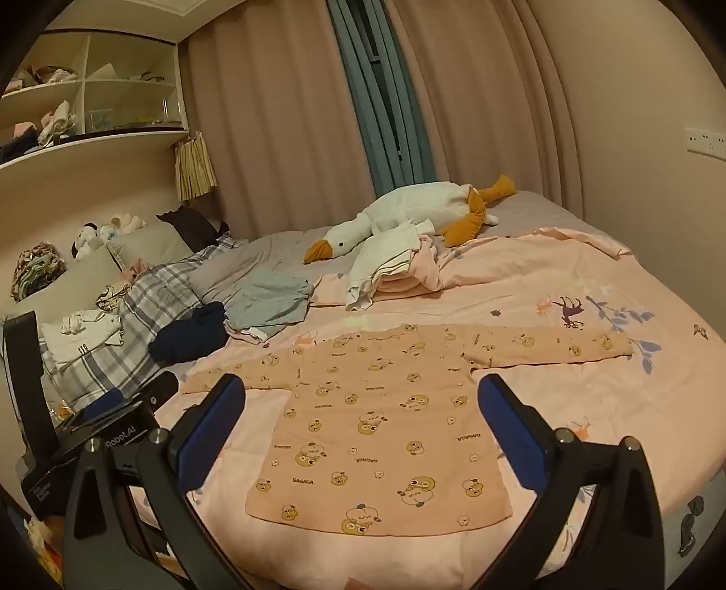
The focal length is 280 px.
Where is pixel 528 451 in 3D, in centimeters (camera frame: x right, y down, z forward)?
(5.2, 4.9, 6.7)

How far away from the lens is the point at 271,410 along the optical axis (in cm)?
48.8

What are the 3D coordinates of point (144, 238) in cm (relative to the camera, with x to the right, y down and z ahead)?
(-111.3, -29.3, 107.3)

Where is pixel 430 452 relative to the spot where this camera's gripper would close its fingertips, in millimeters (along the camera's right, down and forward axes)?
(93, 180, 208)

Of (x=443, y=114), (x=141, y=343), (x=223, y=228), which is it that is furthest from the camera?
(x=223, y=228)

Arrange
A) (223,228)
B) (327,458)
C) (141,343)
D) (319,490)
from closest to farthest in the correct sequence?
1. (319,490)
2. (327,458)
3. (141,343)
4. (223,228)

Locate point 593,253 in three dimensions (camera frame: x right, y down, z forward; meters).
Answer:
(0.679, -0.127, 0.607)

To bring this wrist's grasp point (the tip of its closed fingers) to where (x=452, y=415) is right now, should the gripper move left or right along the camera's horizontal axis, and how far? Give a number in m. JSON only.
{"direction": "right", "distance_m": 0.135}

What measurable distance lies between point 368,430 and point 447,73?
152.6 cm

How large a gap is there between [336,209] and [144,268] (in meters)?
1.075

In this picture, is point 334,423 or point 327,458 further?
point 334,423

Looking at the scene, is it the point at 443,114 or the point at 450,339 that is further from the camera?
the point at 443,114

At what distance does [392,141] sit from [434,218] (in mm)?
639

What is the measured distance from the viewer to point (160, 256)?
1.095 m

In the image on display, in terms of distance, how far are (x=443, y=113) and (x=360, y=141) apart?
18.39 inches

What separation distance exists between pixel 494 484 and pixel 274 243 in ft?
4.841

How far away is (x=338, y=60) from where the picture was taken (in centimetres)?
110.5

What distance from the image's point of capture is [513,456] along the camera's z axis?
0.075 metres

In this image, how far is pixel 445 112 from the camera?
1152mm

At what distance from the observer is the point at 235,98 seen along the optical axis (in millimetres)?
1276

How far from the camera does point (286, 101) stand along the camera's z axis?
1272mm

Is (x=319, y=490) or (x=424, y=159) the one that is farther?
(x=424, y=159)

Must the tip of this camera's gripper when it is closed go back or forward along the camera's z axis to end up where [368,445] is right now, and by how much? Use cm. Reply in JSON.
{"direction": "forward", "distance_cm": 24.6}

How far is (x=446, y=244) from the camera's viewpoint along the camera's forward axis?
2.872ft

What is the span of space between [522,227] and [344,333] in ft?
2.444

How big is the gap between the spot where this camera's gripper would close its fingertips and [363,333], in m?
0.533

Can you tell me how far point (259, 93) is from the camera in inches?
49.51
